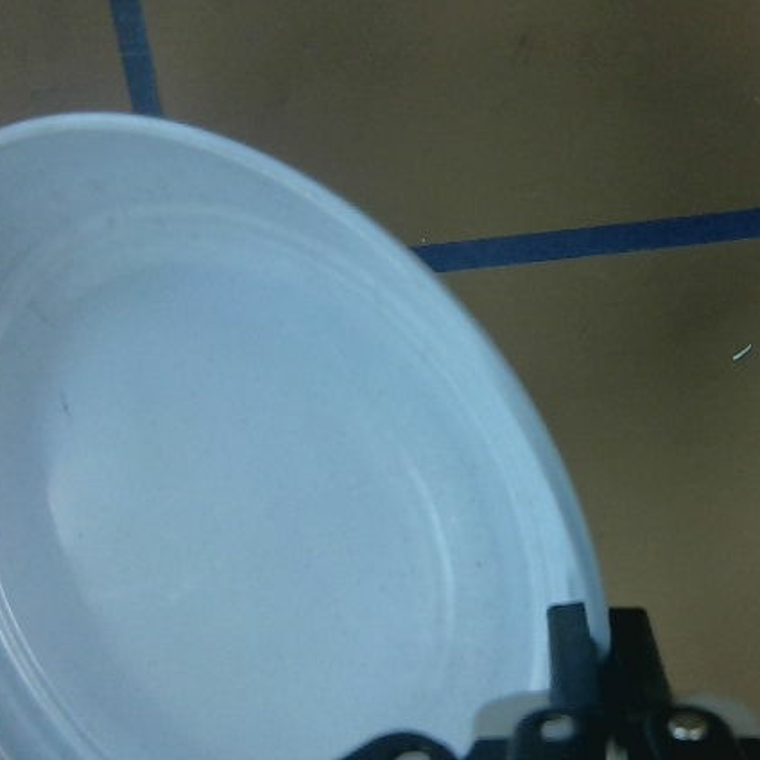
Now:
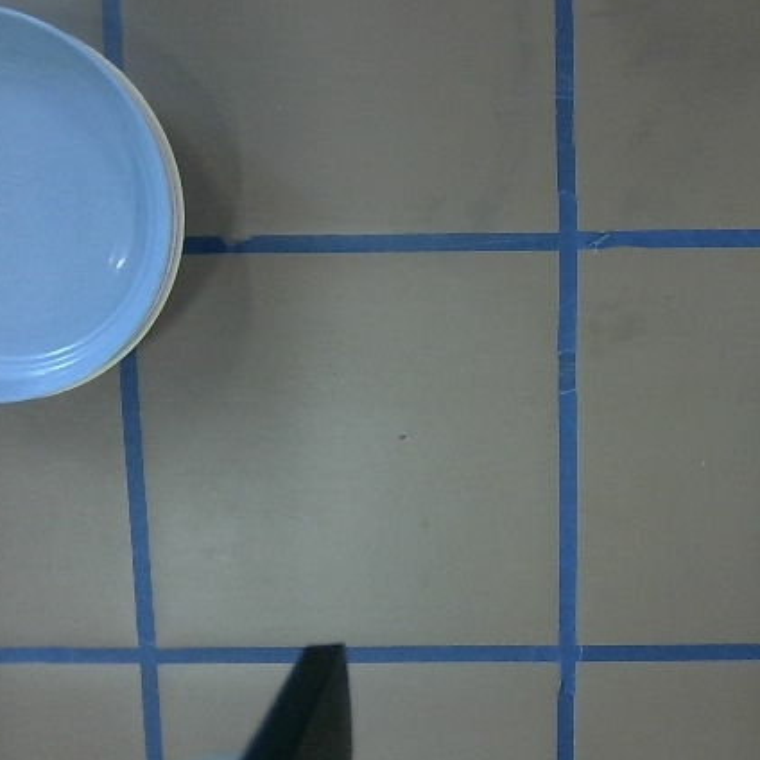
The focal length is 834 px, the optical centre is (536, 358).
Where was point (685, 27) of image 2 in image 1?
out of view
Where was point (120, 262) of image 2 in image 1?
out of view
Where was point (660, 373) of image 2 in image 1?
hidden
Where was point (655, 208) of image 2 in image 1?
hidden
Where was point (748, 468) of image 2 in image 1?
hidden
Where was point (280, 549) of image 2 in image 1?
out of view
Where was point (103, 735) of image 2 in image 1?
out of view
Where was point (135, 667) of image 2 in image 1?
out of view
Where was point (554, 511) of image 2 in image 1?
hidden
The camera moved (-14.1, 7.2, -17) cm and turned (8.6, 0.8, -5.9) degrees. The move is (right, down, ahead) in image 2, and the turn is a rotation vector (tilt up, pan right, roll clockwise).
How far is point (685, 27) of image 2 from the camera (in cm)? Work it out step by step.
Match in image 1: out of view, so can't triangulate
Estimated depth ≈ 44.8 cm
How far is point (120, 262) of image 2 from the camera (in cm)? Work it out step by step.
Match in image 1: out of view, so can't triangulate
Estimated depth ≈ 45.5 cm
